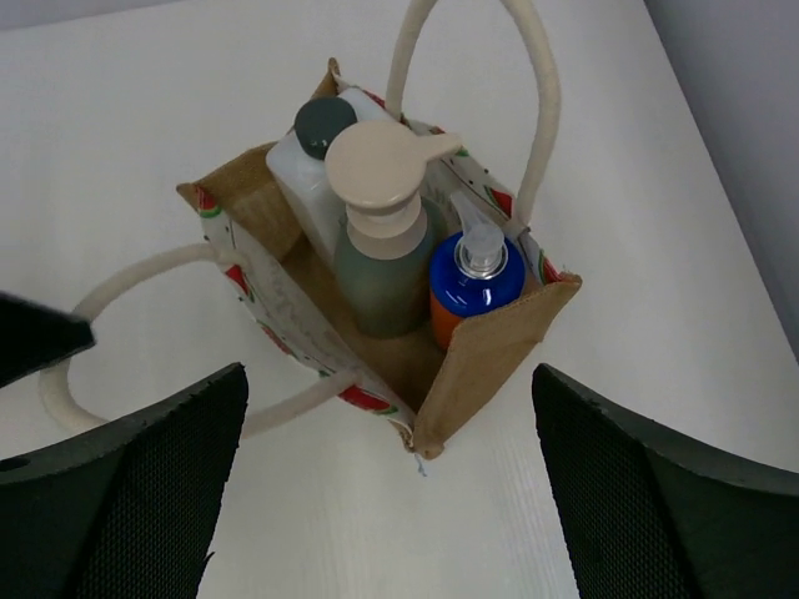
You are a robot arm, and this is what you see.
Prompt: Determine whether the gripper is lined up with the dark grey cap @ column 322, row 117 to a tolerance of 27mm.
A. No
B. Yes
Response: A

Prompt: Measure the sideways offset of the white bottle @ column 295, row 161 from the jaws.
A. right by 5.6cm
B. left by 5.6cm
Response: B

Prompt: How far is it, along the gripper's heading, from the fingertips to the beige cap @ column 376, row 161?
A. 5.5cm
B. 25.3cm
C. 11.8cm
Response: C

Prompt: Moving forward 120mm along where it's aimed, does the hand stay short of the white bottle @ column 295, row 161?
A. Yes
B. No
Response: A

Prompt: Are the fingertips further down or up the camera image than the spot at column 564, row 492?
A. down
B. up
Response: B

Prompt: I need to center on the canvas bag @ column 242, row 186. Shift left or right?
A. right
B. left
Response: B

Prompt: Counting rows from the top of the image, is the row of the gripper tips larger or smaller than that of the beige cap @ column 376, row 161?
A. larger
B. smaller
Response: A

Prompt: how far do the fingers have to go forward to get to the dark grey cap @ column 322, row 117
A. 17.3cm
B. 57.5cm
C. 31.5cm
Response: A

